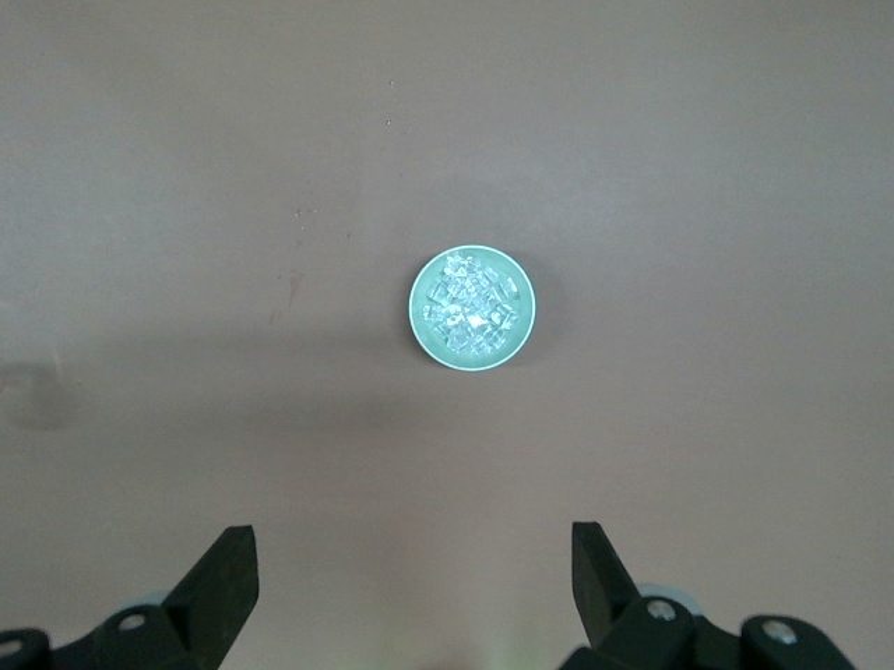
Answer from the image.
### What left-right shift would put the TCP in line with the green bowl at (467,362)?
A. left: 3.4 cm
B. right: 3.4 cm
B

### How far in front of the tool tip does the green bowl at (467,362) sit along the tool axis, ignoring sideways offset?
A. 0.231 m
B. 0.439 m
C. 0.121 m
B

